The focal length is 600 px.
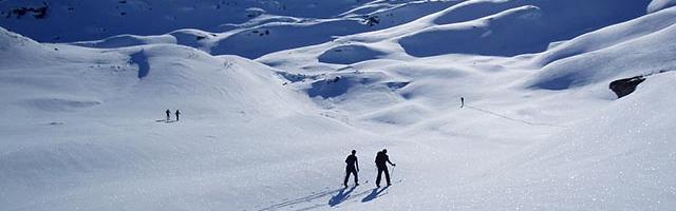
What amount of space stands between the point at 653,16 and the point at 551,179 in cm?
5194

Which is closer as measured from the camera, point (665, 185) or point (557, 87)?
point (665, 185)

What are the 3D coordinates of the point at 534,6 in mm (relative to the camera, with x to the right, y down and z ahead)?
(24215, -12140, 73312)

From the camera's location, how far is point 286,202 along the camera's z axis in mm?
14773

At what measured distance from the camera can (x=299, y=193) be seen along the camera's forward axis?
51.4ft

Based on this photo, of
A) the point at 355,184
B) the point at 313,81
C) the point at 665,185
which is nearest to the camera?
the point at 665,185

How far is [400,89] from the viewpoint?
48.3m

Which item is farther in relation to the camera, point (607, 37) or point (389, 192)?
point (607, 37)

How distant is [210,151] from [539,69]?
36567 millimetres

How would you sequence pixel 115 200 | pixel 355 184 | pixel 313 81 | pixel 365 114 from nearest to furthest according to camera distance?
pixel 115 200 < pixel 355 184 < pixel 365 114 < pixel 313 81

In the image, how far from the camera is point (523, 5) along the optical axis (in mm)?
76312

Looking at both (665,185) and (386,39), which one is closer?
(665,185)

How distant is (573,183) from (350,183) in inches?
342

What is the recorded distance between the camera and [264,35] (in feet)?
255

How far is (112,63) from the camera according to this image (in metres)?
43.1

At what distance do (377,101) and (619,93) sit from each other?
20.9 meters

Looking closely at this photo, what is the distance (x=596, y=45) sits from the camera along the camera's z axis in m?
52.2

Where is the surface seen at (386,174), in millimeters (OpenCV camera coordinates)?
(1321, 1901, 16391)

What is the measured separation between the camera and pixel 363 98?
46094 millimetres

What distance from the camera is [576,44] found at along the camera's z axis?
54281mm

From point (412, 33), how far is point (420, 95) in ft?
90.7

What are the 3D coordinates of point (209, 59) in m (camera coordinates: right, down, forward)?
(-10.14, -3.63, 47.12)

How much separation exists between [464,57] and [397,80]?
14.0 metres
